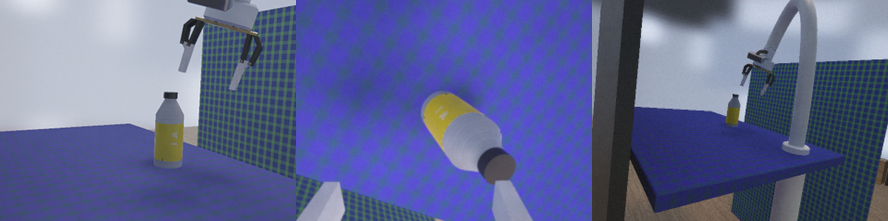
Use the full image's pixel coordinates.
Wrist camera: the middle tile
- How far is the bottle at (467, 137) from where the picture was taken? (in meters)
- It's roughly 0.219m from the lens.
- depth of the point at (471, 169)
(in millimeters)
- Depth: 224mm.
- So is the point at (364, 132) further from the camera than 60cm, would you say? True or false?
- False.
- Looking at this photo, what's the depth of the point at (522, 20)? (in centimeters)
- About 33.4cm.
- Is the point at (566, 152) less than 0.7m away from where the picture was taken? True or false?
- True.
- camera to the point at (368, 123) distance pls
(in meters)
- 0.307m or so.
